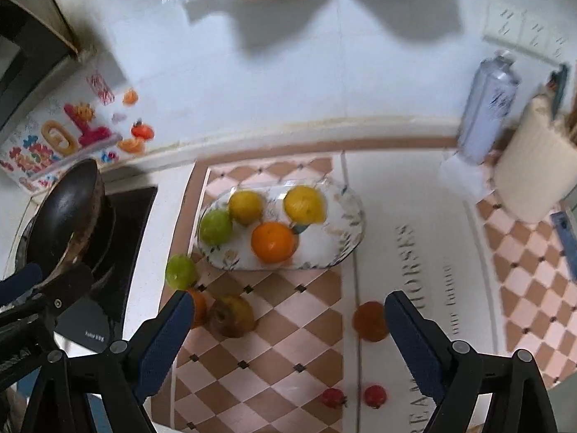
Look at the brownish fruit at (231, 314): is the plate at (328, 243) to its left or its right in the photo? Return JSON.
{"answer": "right"}
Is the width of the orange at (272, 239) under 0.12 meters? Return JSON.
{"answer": true}
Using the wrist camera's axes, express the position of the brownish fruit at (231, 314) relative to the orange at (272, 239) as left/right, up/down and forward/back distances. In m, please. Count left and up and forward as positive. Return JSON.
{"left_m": 0.054, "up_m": -0.099, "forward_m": -0.044}
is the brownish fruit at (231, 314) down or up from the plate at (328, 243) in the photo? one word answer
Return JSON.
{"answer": "down"}
